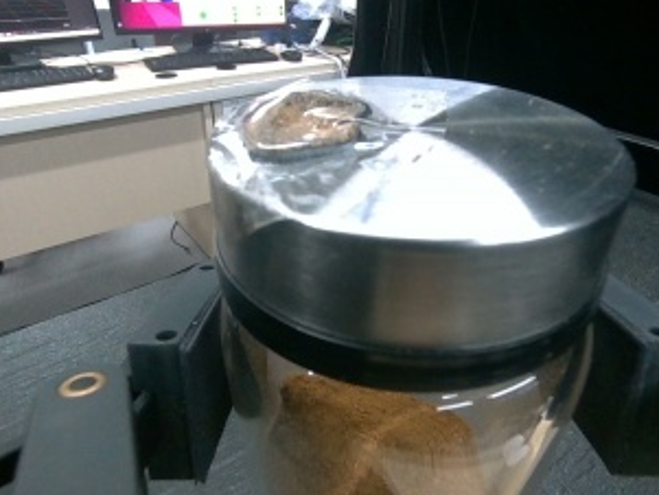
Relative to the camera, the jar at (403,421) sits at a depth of 0.061 meters.
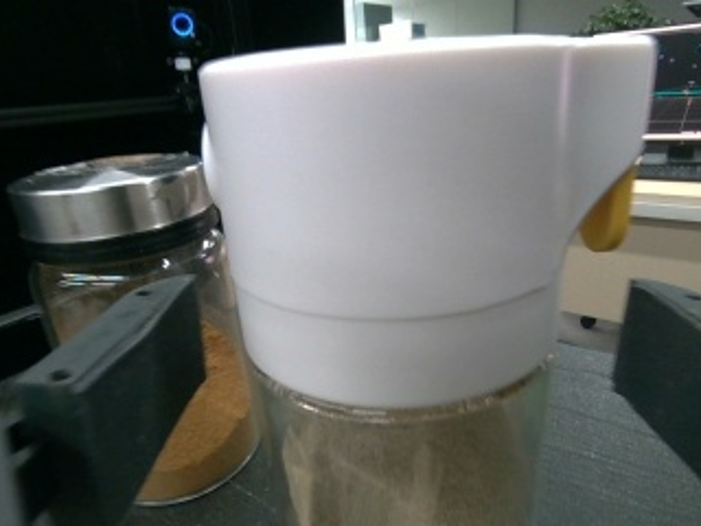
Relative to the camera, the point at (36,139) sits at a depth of 1.054 meters.
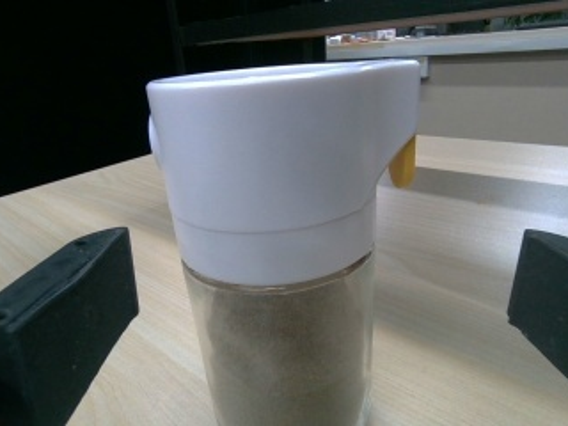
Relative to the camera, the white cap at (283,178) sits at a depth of 0.101 meters.
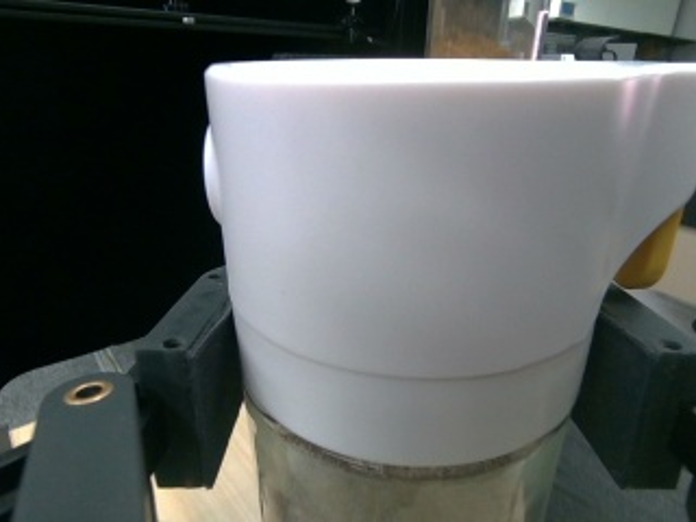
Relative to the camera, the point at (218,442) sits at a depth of 0.080 meters.
